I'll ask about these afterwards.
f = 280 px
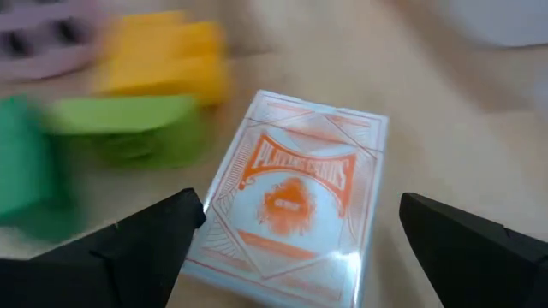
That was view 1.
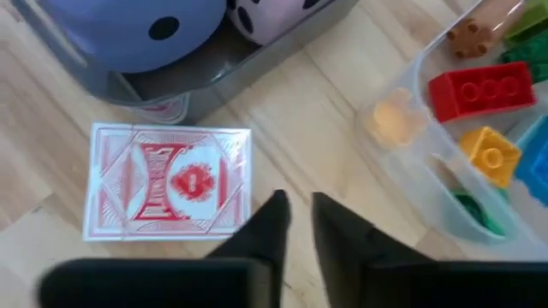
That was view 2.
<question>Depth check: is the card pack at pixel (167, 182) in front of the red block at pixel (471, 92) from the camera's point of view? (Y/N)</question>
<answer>Y</answer>
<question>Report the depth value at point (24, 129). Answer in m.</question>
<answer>Approximately 0.169 m.</answer>
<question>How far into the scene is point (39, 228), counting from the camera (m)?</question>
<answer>Somewhere near 0.164 m.</answer>
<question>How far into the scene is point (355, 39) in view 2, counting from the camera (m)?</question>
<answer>About 0.212 m from the camera.</answer>
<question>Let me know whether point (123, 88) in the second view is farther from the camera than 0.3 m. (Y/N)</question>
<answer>N</answer>
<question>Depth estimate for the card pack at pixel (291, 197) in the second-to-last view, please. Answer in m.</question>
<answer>Roughly 0.111 m from the viewpoint.</answer>
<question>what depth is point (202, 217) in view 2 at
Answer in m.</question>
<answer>Roughly 0.160 m.</answer>
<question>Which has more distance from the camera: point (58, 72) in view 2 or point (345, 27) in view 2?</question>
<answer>point (345, 27) in view 2</answer>
